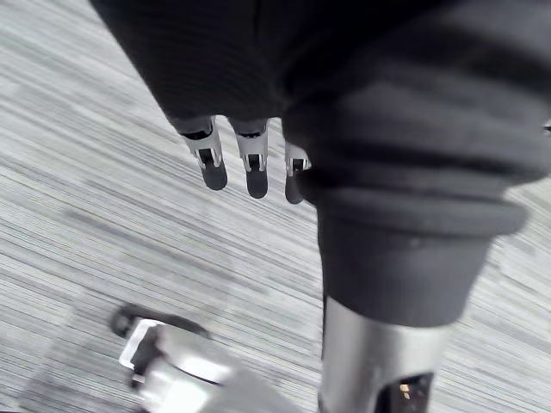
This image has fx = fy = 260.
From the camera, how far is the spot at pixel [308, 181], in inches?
Somewhere near 3 in.

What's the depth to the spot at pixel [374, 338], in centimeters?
Its depth is about 7 cm.

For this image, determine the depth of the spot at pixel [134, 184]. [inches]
Roughly 20 in from the viewpoint.

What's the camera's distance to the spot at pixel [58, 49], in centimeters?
Around 50 cm.

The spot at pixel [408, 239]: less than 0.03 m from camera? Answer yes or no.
No.

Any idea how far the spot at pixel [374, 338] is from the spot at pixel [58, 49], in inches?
Just about 29 in.

